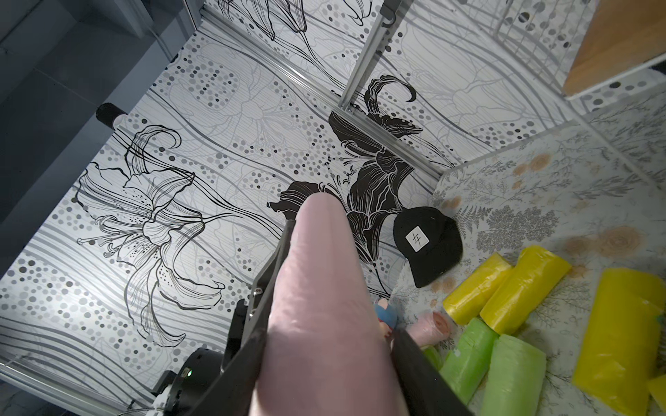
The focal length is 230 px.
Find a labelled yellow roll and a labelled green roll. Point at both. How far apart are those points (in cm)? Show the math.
Labelled yellow roll: pixel (466, 301), depth ≈ 42.4 cm
Labelled green roll: pixel (463, 370), depth ≈ 36.3 cm
Gap across the image ≈ 8.8 cm
Depth gap = 42.4 − 36.3 = 6.1 cm
Total distance = √(gap across the image² + depth gap²) = √(8.8² + 6.1²) = 10.7 cm
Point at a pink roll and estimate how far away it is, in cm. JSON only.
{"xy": [431, 330], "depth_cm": 45.9}
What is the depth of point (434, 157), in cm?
82.1
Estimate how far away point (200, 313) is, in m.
0.672
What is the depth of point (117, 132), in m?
0.667
